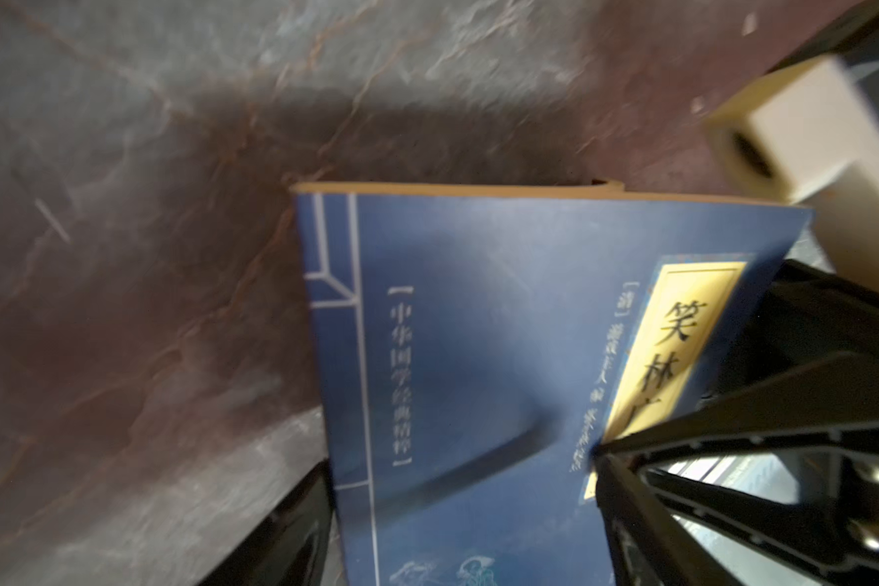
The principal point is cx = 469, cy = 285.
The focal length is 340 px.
Relative to the camera, where is the yellow label? Axes are x right, y down, z forward; units are centimeters.

[6.6, 0.0, 9.8]

Using a camera-centered coordinate system with x right, y down, z forward, where is the book, in centimeters?

[1.5, 0.8, 8.2]

